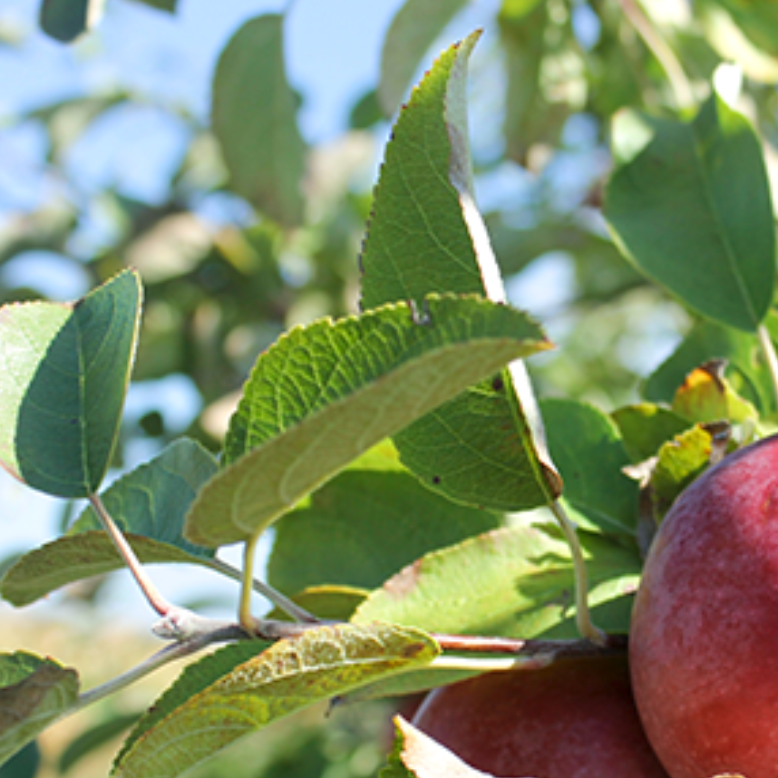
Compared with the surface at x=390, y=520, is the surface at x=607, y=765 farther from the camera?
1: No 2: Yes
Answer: 1: No
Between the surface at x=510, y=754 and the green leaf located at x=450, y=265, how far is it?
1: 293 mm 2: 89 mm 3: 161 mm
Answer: 2: 89 mm
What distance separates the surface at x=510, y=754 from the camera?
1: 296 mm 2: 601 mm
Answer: 1: 296 mm
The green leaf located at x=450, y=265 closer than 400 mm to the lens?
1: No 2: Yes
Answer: 2: Yes
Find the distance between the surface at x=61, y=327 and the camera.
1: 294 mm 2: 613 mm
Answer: 1: 294 mm
